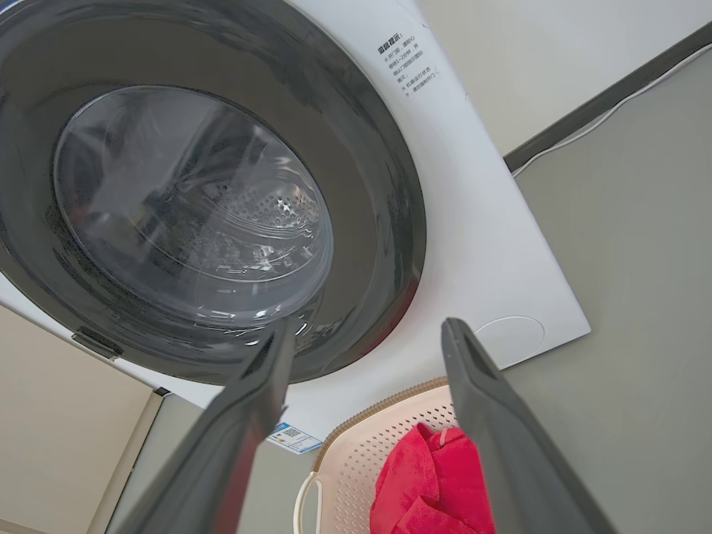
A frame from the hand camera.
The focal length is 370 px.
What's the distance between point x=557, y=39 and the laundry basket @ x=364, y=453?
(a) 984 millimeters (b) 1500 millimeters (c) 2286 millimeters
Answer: (a) 984 millimeters
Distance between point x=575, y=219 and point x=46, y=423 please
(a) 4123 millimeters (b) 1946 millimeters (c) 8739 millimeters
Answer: (b) 1946 millimeters
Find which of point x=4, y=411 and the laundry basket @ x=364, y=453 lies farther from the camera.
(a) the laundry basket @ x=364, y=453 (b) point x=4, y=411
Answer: (b) point x=4, y=411
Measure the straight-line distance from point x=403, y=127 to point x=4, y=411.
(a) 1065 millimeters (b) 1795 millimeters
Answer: (b) 1795 millimeters
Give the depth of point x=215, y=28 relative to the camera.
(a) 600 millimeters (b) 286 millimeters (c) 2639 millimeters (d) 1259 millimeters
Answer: (b) 286 millimeters
